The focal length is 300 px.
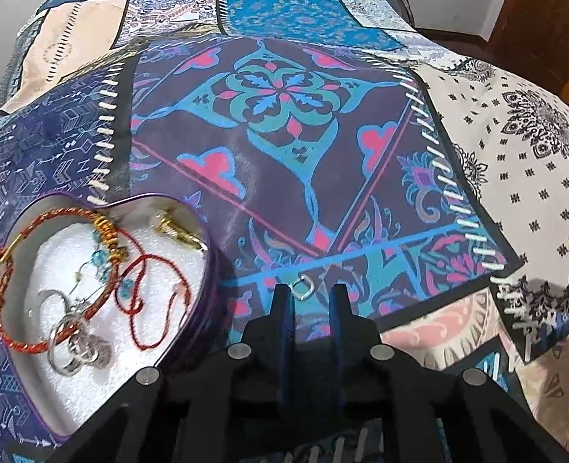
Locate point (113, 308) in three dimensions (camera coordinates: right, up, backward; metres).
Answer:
(-0.064, -0.029, -0.097)

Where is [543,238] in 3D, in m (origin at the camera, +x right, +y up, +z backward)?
(0.147, -0.006, -0.125)

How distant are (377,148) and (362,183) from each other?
24 millimetres

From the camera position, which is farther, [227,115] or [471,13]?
[471,13]

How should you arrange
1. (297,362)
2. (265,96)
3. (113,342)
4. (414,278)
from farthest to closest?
(265,96) → (414,278) → (297,362) → (113,342)

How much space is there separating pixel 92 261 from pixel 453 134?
219mm

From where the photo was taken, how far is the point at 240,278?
132 millimetres

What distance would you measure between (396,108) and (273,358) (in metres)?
0.16

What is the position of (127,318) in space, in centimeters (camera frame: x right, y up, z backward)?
(-5.7, -3.2, -9.6)

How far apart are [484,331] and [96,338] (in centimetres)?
16.8

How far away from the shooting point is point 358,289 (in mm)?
130

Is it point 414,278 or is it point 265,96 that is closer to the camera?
point 414,278

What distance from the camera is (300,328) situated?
0.394 feet

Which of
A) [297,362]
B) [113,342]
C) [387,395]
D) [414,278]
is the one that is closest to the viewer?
[387,395]

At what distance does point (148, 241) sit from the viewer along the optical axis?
0.11m

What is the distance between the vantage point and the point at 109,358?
0.282 ft

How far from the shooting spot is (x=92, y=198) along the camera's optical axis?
137mm

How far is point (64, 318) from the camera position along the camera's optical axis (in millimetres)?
89

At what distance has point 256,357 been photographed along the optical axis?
0.265 feet

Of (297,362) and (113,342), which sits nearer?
(113,342)

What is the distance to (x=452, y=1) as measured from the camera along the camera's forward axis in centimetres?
119.4

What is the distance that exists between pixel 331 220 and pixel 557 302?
131 mm

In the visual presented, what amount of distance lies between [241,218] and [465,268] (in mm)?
119
